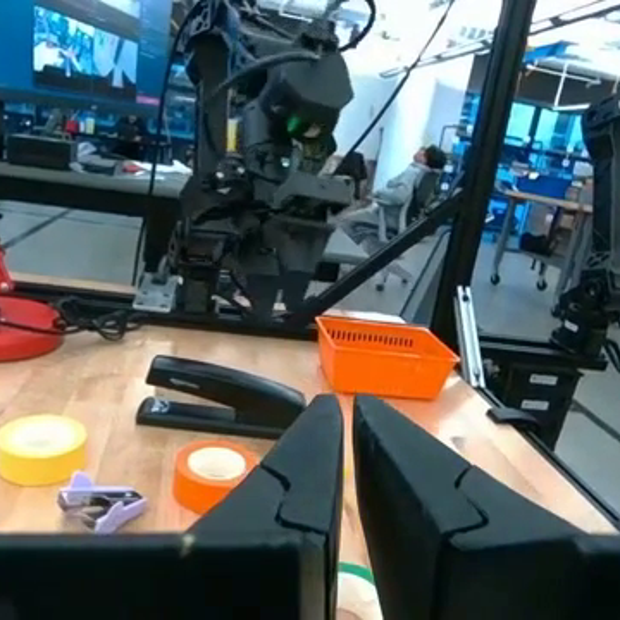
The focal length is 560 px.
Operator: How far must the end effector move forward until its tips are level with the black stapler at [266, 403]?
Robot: 0.355 m
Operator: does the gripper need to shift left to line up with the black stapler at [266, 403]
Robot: yep
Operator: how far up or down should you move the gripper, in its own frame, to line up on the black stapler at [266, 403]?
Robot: down 0.194 m
